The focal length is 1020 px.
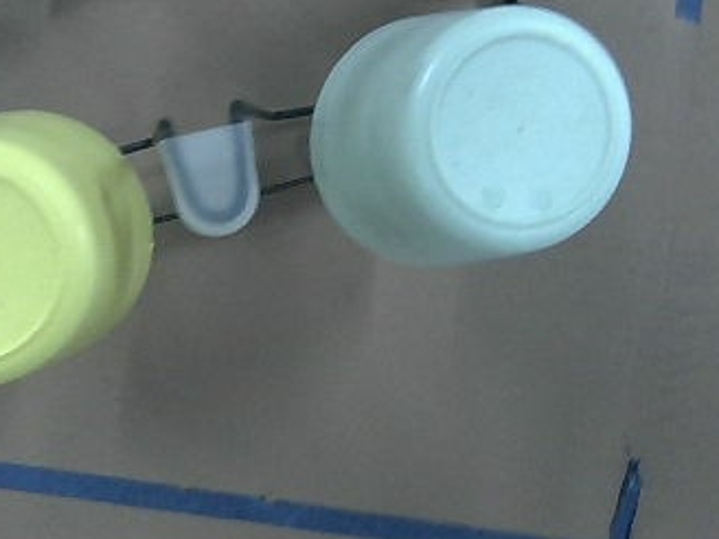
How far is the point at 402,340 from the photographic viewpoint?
395 mm

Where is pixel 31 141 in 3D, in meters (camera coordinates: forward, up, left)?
(0.238, 0.031, 0.078)

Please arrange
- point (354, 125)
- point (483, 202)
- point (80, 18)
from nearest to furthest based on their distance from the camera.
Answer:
point (483, 202), point (354, 125), point (80, 18)

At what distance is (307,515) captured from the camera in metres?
0.39

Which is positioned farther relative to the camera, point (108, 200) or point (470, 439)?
point (470, 439)

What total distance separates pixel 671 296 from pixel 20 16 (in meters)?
0.27

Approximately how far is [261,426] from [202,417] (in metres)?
0.02

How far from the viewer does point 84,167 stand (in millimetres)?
251

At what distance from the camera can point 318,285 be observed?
39.2 cm

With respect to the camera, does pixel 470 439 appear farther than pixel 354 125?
Yes

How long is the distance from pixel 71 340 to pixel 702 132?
0.27 meters

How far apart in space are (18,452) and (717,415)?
0.879 ft

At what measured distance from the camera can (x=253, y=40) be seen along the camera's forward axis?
38.8 centimetres

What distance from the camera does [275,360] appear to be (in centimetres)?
39.1

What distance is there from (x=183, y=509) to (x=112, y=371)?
2.32 inches

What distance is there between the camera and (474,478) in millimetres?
397

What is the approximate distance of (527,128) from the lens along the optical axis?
0.24m

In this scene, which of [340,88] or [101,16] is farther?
[101,16]

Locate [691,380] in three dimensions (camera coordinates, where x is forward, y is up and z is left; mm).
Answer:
(403, -42, -127)

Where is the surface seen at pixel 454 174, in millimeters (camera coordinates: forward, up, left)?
(238, 22, -22)

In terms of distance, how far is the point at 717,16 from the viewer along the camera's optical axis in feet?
1.32

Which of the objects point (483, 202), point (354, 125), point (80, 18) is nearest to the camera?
point (483, 202)

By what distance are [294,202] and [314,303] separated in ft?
0.13
